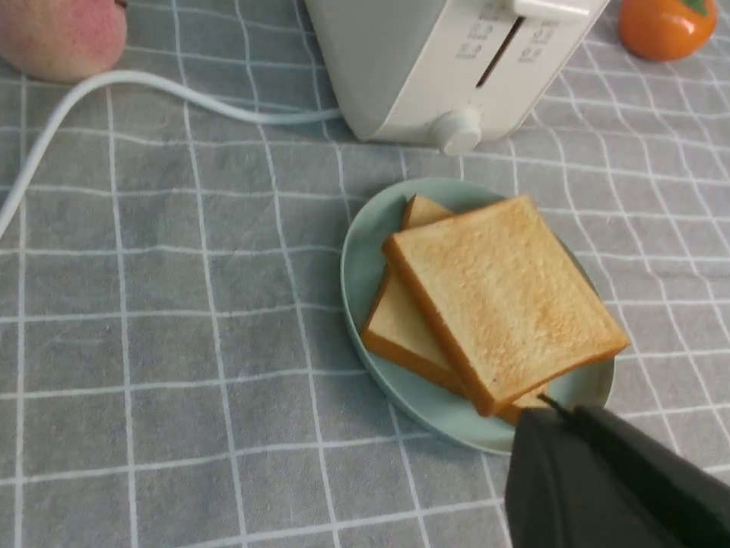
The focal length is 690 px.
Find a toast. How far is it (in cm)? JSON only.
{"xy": [499, 292], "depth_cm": 39.1}
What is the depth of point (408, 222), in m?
0.41
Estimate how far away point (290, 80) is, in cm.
46.9
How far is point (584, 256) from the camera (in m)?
0.50
